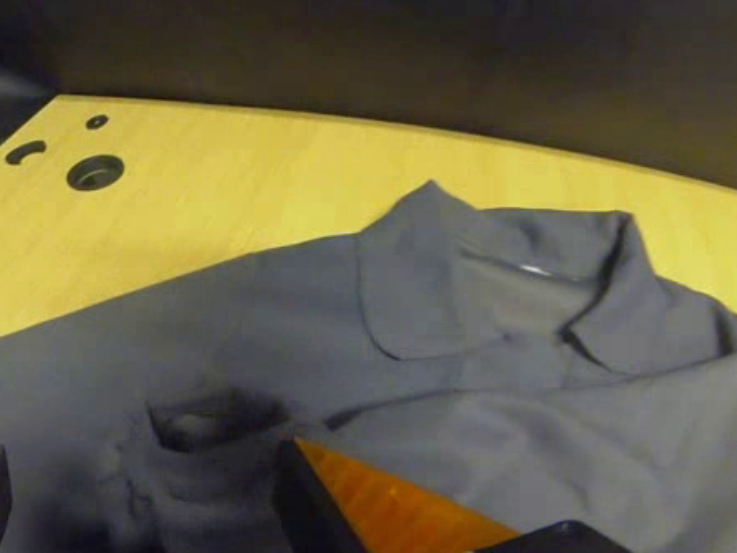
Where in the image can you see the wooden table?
(222, 182)
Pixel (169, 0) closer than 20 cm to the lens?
No
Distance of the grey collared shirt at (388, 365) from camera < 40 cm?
Yes
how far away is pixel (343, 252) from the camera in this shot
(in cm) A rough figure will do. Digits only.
34
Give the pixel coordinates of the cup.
Can't see any cup
